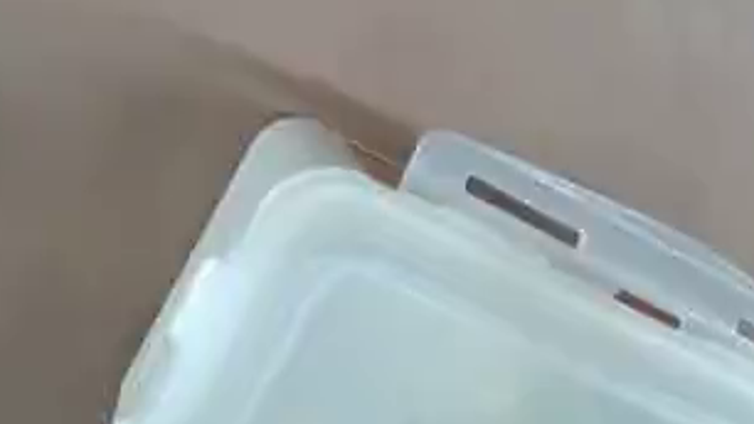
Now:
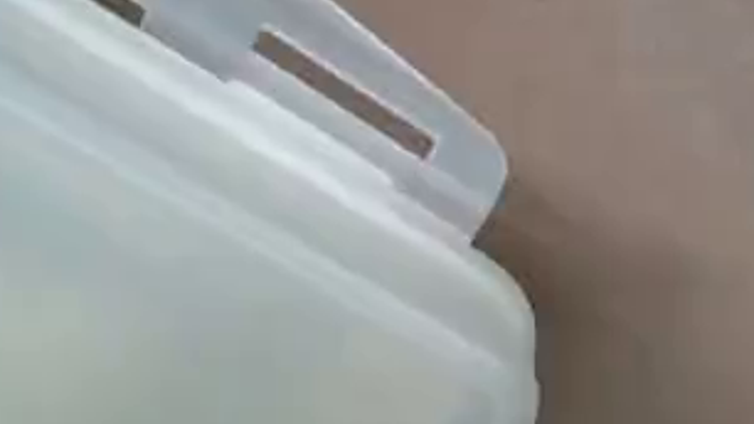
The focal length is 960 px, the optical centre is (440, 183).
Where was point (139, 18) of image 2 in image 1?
[677, 325]
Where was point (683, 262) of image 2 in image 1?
out of view
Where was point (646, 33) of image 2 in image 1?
out of view
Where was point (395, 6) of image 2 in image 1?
[692, 201]
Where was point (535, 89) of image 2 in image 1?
out of view
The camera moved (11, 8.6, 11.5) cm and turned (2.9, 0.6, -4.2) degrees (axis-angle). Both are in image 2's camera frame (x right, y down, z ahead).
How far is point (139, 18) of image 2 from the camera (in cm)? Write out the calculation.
In image 1: (677, 325)
Lens distortion: small
Without the rotation = (677, 325) rotated by (-2.9, -0.6, 4.2) degrees = (656, 391)
Parallax in x = 656 - 139 = 517 px
Pixels from centre = 656 - 440 = 216 px
Depth = (focal length * move right - pixels from centre * move ahead) / parallax = (960 * 11 - 216 * 11.5) / 517 = (10560 - 2484) / 517 = 8076 / 517 = 15.6 cm
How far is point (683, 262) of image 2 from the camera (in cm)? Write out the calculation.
In image 1: out of view, so can't triangulate
Estimated depth ≈ 31.8 cm
